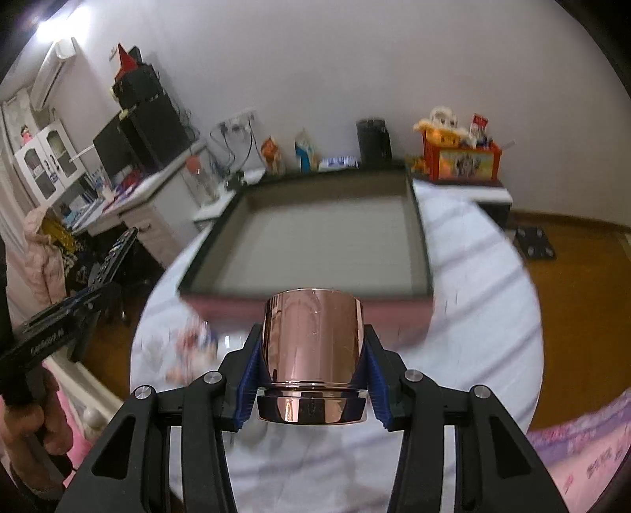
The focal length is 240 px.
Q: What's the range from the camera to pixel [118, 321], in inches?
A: approximately 57.6 in
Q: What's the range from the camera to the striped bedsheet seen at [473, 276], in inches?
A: approximately 8.9 in
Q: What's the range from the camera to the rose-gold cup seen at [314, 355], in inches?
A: approximately 3.3 in
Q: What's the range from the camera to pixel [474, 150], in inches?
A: approximately 27.6 in
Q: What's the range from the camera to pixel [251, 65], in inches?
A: approximately 31.4 in
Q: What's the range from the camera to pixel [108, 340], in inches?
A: approximately 53.8 in
